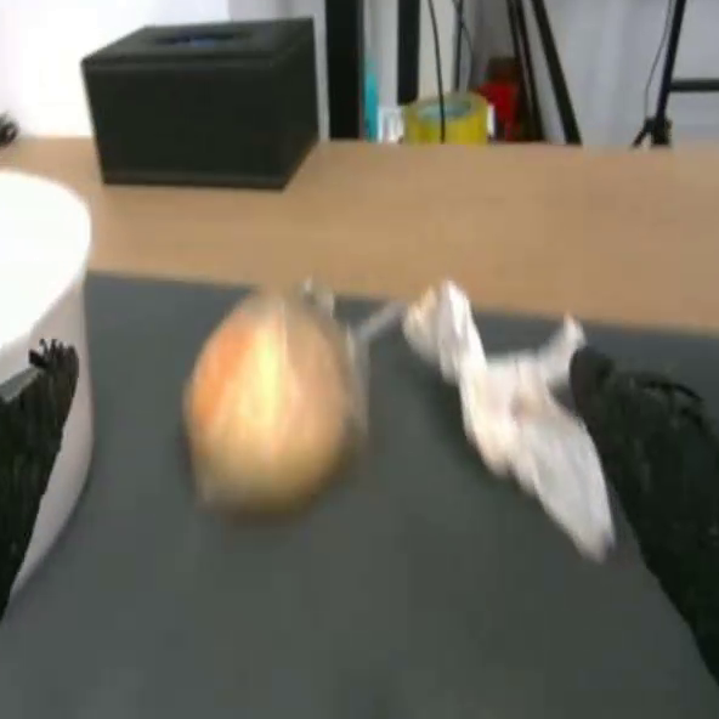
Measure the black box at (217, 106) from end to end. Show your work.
Real size ≈ 22.3 cm
Endpoints: (91, 112), (316, 102)
Apparent size = √((316 - 91)² + (112 - 102)²) = 225 px
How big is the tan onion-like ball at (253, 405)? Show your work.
Real size ≈ 7.7 cm
Endpoints: (185, 405), (358, 405)
Apparent size = 358 - 185 = 173 px
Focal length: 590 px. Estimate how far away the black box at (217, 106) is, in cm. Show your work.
Distance from the camera = focal length · real size / apparent size = 590 · 22.3 / 225 = 58.5 cm
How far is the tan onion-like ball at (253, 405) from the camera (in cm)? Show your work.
Distance from the camera = focal length · real size / apparent size = 590 · 7.7 / 173 = 26.3 cm
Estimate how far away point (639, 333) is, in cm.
32.8
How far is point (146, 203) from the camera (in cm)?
55.6
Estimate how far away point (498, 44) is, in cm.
244.8
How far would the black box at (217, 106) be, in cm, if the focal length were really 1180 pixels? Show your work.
Distance from the camera = focal length · real size / apparent size = 1180 · 22.3 / 225 = 117.0 cm
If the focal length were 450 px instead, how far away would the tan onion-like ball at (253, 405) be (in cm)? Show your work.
Distance from the camera = focal length · real size / apparent size = 450 · 7.7 / 173 = 20.0 cm
